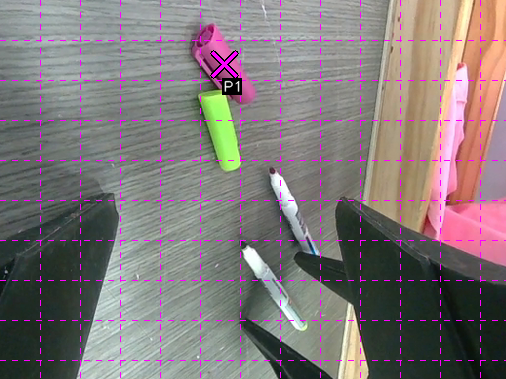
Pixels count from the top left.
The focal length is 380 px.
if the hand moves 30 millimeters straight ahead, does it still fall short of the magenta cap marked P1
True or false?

True

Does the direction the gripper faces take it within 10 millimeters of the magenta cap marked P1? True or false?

False

